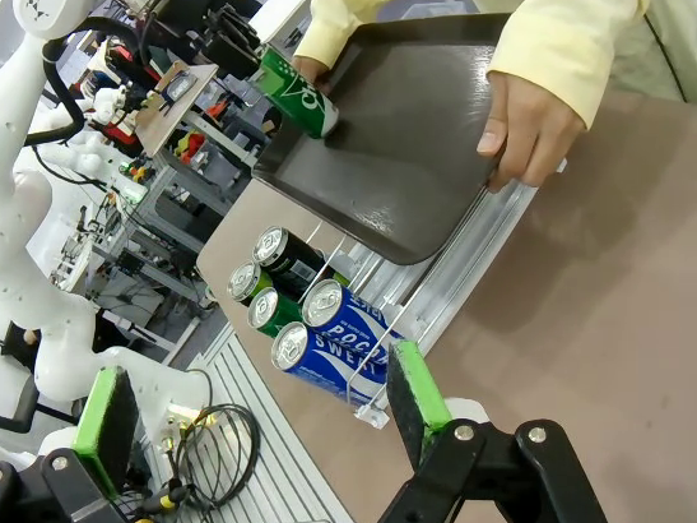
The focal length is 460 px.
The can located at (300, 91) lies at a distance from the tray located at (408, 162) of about 159 mm.
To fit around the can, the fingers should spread 50 mm.
